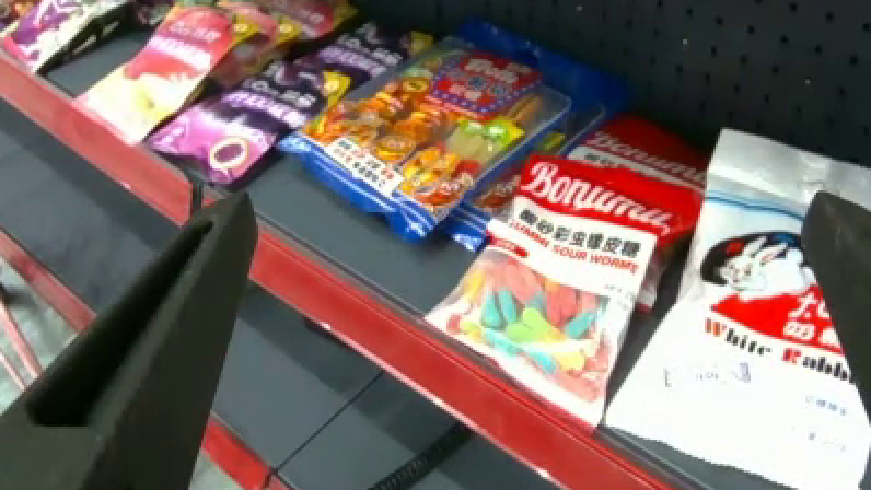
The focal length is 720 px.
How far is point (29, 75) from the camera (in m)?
0.700
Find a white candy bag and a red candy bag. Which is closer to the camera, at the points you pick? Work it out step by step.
White candy bag: at (738, 392), depth ≈ 40.0 cm
Red candy bag: at (539, 307), depth ≈ 45.2 cm
Comparison: 40.0 < 45.2
Answer: white candy bag
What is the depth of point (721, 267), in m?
0.435
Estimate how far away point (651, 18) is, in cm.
57.5
